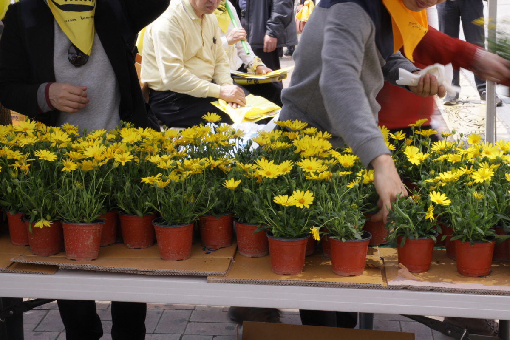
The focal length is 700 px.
* **spatial distance the brown corrugated cardboard at (145, 260) to the terracotta colored pot at (349, 255):** 1.6 ft
* **spatial distance the white tissue paper at (432, 71) to the black trousers at (182, 109):** 5.0 ft
* **spatial distance the black shoe at (254, 314) to the spot at (32, 205):** 3.8 ft
* **spatial distance the spot at (72, 77) to the spot at (101, 87):** 0.3 ft
* **the terracotta colored pot at (349, 255) depth from viewpoint:** 5.4 ft
* **the spot at (364, 140) observed depth:** 5.4 ft
